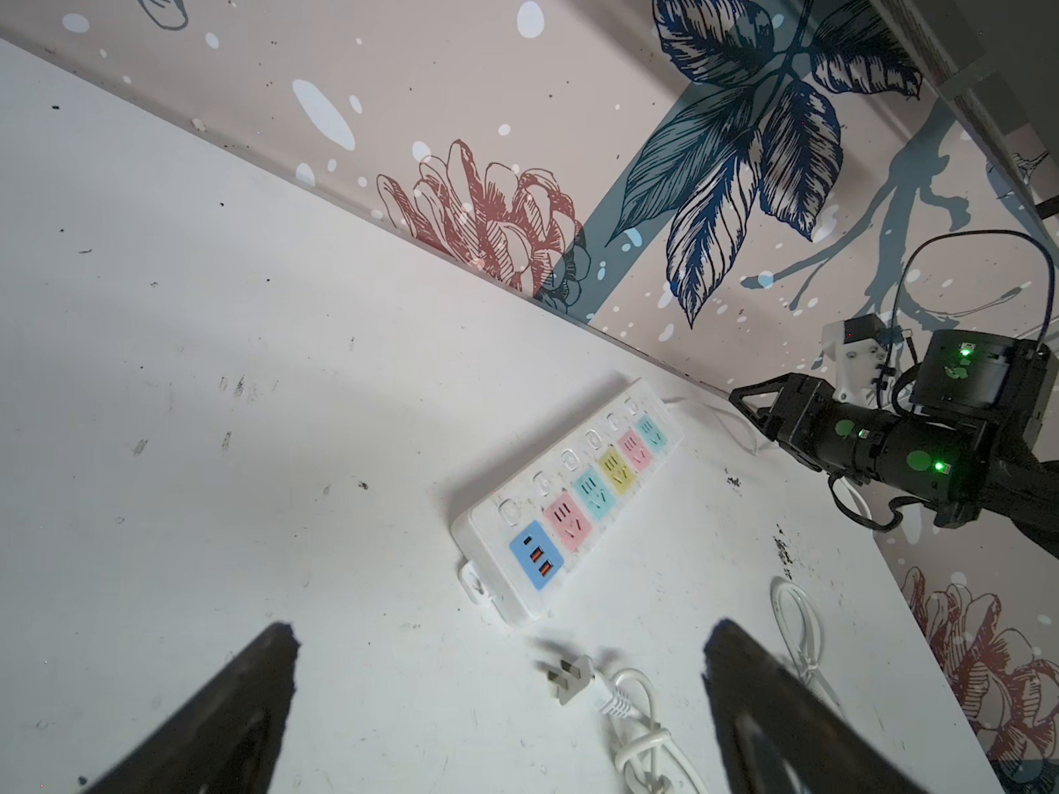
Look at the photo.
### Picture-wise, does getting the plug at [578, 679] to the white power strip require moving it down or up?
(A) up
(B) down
A

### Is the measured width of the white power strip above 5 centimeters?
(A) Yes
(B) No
A

